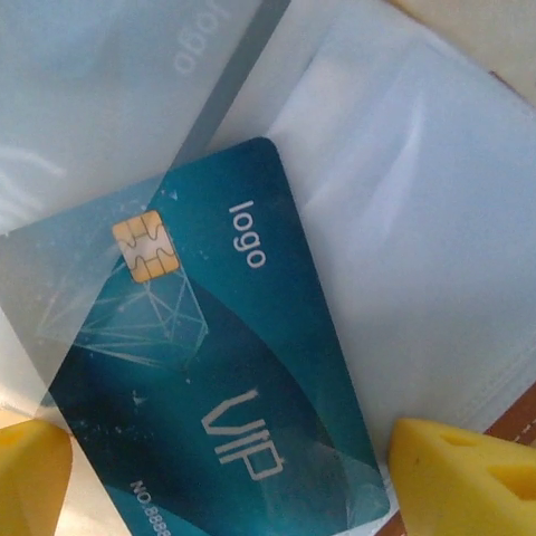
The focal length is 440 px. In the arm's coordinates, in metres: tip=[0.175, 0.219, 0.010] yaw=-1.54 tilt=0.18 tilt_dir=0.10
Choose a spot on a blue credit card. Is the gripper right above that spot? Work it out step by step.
Blue credit card: at (202, 393)
Going straight down, the gripper lands at: (232, 438)
Error right in the image ~ -0.006 m
Error up in the image ~ 0.012 m
Image right, in the arm's axes = (cos(yaw), sin(yaw)) = (cos(-1.54), sin(-1.54)) = (0.031, -1.000)
Image up, in the arm's axes = (-sin(yaw), cos(yaw)) = (1.000, 0.031)
Move = error right * image right + error up * image up = -0.006 * (0.031, -1.000) + 0.012 * (1.000, 0.031) = (0.012, 0.006) m
Target = tip + move = (0.175, 0.219) + (0.012, 0.006) = (0.187, 0.225) m
Length of the move = sqrt(0.012**2 + 0.006**2) = 0.013 m
Lined up (within 0.02 m)? 0.013 < 0.02, so yes
